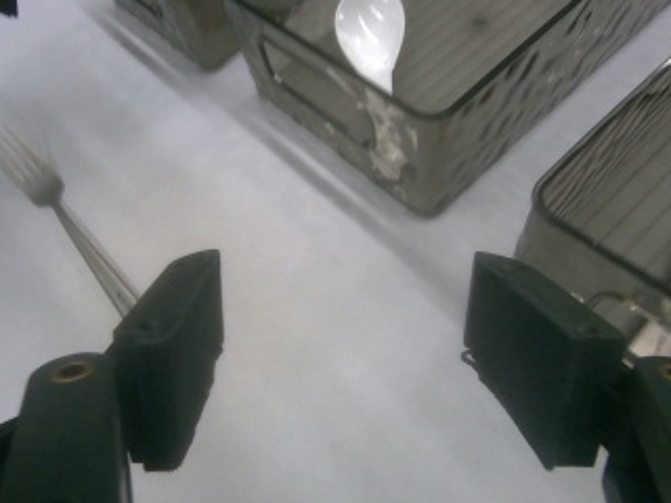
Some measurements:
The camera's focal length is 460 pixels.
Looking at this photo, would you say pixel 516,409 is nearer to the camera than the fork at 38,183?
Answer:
yep
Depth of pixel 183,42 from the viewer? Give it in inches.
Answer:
11.9
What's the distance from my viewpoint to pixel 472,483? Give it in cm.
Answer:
18.4
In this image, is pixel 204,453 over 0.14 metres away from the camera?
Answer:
yep
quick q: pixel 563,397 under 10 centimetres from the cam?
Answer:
yep
